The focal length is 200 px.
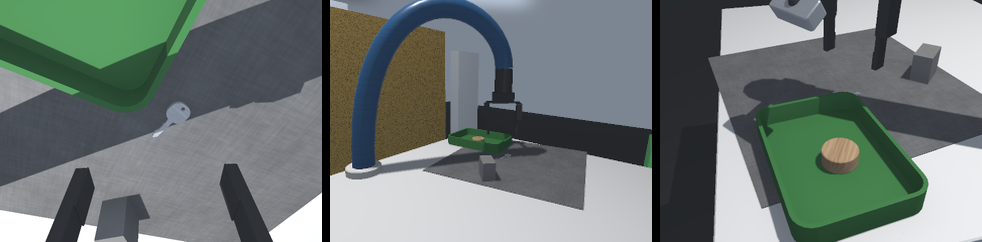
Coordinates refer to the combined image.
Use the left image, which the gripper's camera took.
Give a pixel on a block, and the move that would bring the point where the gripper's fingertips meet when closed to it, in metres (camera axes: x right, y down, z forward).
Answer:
(117, 221), offset (-0.050, 0.086, 0.109)

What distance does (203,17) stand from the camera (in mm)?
156

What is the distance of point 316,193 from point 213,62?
0.870 feet

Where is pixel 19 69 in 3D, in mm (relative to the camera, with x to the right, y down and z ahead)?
(-96, -35, 138)

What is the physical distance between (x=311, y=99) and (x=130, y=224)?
254 millimetres

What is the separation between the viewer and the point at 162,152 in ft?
0.762

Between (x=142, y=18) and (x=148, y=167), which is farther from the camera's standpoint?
(x=148, y=167)

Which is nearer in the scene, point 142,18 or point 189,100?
point 142,18

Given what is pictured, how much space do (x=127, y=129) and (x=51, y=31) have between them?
108 millimetres

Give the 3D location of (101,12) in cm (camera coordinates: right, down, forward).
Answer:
(-4.4, -7.9, 14.7)

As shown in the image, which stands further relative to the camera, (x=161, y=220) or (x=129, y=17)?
(x=161, y=220)

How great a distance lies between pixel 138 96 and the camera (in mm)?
167

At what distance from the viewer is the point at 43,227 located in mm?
306

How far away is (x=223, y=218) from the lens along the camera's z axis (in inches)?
12.47

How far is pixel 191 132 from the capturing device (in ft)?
0.714

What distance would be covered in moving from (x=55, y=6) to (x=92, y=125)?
0.107 m

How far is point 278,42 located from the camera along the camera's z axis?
170mm

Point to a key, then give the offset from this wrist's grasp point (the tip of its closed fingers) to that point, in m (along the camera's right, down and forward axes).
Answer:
(174, 116), offset (0.016, -0.042, 0.065)

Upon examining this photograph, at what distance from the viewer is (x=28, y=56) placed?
0.152 meters
